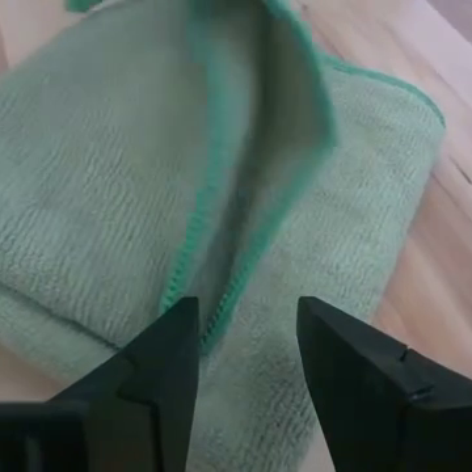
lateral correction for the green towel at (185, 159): Left
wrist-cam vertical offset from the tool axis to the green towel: Up: 3.1 cm
